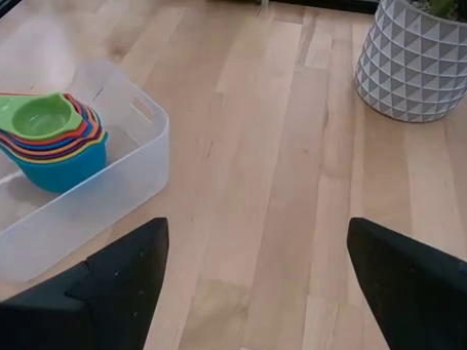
Query: What lateral and vertical jog brings the TCP onto the line toward the green measuring cup? Give it in cm. Format: JSON Count right and down as positive.
Result: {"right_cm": -18.6, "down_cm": -0.6}
Query: In the eye-in-hand camera, how far vertically is the potted plant from the gripper's approach line? Give it in cm. Format: JSON Use signs: + is down.
Result: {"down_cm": -7.4}
Query: Tell me the along-axis distance from the gripper's tips to the green measuring cup. Give it in cm. Format: JSON
Result: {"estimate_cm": 20.7}
Query: Which way should I jog the tool to line it up with the potted plant, left or right? Format: JSON
Result: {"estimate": "right"}
Query: Approach-axis distance from fingertips to the potted plant, please. Give it in cm. Format: JSON
Result: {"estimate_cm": 25.1}
